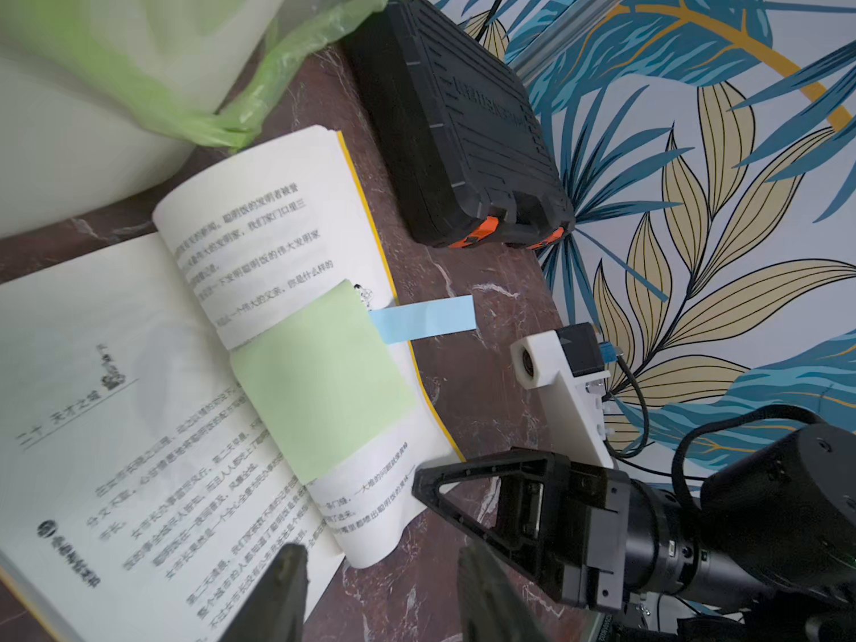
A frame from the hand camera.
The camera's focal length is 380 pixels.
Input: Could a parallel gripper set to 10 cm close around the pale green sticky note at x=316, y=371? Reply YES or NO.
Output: YES
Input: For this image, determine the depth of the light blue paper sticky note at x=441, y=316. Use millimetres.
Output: 212 mm
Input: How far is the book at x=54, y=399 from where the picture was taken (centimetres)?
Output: 16.6 cm
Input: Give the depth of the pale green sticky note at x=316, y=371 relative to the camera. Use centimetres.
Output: 19.8 cm
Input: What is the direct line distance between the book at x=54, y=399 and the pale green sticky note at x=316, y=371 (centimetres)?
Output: 11.3 cm
